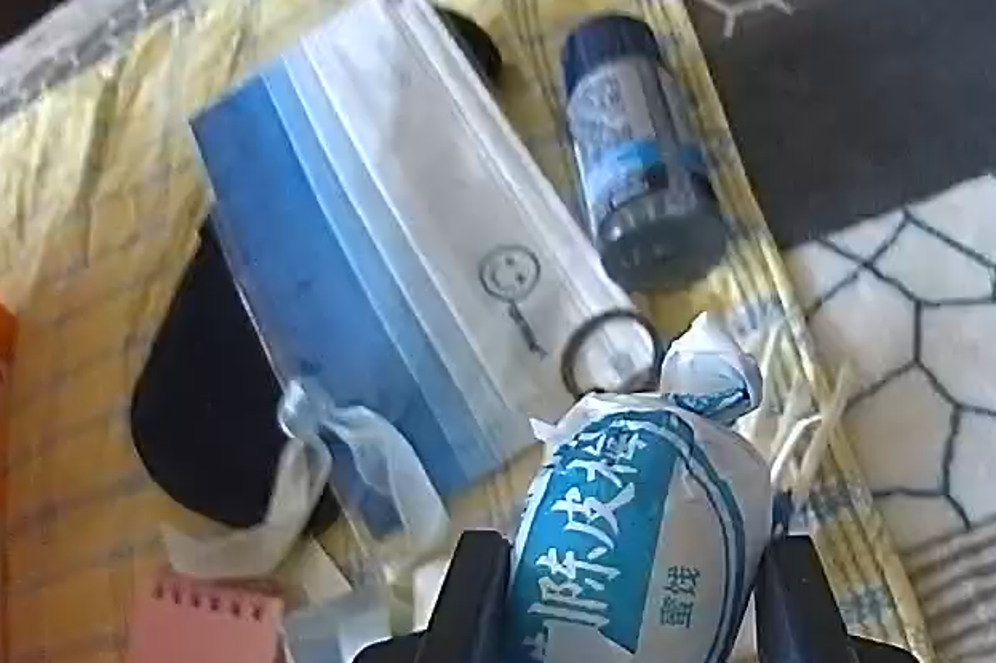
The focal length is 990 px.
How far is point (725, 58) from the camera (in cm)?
32.5
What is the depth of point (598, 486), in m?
0.112
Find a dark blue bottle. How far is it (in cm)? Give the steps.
Pixel: (641, 154)
Edge pixels: (578, 172), (695, 134)
Apparent size = √((695 - 578)² + (172 - 134)²) = 123 px
Physical size ≈ 3.4 cm
Distance = focal length · physical size / apparent size = 990 · 3.4 / 123 = 27.4 cm
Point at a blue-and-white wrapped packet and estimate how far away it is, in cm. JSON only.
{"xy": [633, 539], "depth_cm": 10.8}
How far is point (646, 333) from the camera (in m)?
0.269
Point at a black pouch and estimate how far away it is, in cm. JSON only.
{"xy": [210, 393], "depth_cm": 30.5}
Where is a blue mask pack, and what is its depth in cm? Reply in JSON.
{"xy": [402, 202], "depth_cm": 29.3}
